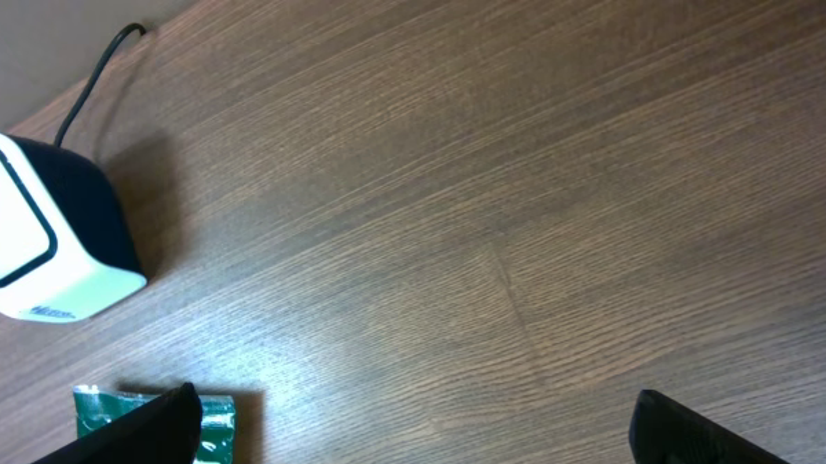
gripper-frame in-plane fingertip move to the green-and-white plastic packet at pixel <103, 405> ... left by 0.231 m and down by 0.171 m
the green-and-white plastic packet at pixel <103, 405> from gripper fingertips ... 0.337 m
